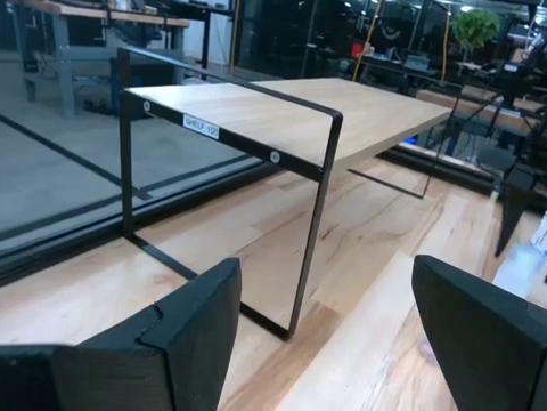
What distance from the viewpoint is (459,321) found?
0.08 meters

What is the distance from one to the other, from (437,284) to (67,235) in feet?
1.12

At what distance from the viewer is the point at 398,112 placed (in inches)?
17.21

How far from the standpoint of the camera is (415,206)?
56.7 centimetres

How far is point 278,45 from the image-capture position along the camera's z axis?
12.822ft

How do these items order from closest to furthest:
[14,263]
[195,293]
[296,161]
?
1. [195,293]
2. [296,161]
3. [14,263]

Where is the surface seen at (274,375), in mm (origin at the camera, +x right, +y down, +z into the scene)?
(1, 121, 262)

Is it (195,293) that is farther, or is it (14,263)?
(14,263)

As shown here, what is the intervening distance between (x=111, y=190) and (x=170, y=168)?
0.48 meters

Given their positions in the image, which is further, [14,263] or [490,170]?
[490,170]

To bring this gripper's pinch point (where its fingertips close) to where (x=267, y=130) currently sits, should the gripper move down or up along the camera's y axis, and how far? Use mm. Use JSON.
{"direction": "up", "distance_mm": 76}

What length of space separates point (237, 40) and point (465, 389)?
4315 millimetres

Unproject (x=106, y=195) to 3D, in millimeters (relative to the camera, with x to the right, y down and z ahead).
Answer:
(-934, -54, 2116)

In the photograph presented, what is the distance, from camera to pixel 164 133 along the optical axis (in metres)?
3.18

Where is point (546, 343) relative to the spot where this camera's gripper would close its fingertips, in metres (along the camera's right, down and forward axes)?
(0.028, 0.002, -0.053)

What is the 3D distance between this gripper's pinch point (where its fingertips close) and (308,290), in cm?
25.1

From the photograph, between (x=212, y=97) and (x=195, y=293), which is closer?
(x=195, y=293)

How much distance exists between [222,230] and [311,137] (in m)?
0.19

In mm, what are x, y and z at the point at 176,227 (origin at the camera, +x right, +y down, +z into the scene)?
(-107, 25, 415)

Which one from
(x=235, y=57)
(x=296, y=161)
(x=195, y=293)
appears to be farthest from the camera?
(x=235, y=57)

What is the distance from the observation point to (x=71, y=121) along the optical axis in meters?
3.10

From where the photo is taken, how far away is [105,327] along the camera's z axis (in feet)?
0.92

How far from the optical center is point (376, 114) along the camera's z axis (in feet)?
1.32

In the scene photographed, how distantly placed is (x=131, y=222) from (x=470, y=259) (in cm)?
39.9

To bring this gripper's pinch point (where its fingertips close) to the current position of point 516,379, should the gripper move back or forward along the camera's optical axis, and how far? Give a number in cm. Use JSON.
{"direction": "back", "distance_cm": 4.7}

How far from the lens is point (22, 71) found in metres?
3.44

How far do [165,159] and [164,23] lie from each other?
157.2 centimetres
